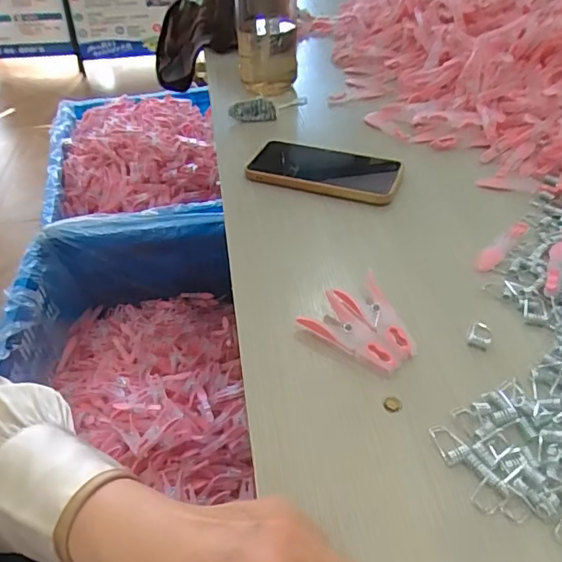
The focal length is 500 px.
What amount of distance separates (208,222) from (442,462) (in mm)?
813

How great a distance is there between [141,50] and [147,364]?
6.899 feet

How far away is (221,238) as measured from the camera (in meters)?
1.04

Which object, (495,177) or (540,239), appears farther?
(495,177)

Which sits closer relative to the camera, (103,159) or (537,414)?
(537,414)

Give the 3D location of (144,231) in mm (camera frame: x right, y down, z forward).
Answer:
(-278, -102, 1018)

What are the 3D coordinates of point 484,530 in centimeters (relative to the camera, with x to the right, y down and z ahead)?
(11.0, 13.5, 26.9)

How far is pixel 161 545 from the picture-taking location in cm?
22.3

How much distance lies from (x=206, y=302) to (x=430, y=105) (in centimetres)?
67.0

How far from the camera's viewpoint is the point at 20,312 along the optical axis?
0.85 meters

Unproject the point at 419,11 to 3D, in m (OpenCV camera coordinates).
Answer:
(0.208, -0.406, 0.751)

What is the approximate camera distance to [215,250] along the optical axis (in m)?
1.06

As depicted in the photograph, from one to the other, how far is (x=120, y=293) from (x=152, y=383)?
32.1 cm

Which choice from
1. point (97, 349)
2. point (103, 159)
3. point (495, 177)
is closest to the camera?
point (495, 177)

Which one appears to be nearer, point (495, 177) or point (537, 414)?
point (537, 414)

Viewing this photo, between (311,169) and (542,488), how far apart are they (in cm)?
39.2

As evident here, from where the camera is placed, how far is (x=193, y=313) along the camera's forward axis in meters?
1.08

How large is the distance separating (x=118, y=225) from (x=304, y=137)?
1.888ft

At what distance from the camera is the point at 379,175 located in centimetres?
56.1

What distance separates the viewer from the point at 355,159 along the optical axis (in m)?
0.55

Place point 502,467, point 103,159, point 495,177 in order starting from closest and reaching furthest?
point 502,467
point 495,177
point 103,159

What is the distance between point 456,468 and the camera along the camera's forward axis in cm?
29.2

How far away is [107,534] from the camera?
0.23 metres
